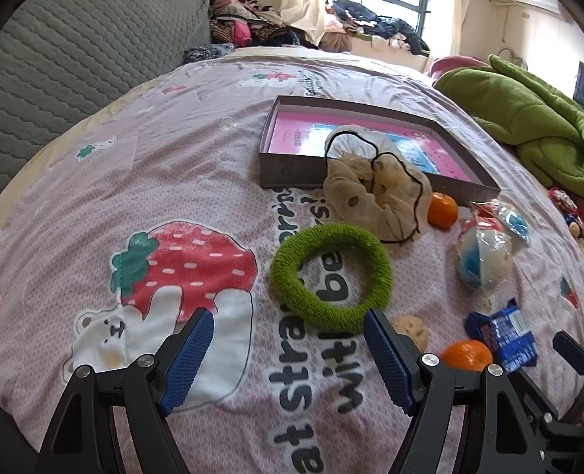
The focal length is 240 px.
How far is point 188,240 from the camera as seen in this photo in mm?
172

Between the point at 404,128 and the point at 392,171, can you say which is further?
the point at 404,128

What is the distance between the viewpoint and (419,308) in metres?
0.147

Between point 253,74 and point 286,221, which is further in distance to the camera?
point 253,74

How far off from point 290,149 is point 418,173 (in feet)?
0.519

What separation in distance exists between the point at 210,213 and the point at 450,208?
8.66 inches

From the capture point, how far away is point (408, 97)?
54.9 cm

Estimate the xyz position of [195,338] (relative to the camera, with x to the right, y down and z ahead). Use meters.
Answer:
(-0.041, 0.042, 0.089)

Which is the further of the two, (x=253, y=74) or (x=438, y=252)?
(x=253, y=74)

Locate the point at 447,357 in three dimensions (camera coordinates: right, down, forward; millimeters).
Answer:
(96, 73, 113)

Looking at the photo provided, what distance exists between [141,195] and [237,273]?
0.485 feet

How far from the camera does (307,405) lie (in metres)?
0.105

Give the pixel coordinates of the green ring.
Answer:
(331,276)

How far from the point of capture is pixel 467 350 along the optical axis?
10.7 centimetres

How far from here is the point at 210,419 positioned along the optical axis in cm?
9.8

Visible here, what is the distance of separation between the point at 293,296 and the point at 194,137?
0.862 ft

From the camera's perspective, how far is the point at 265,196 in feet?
0.727

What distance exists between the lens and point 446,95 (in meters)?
0.642
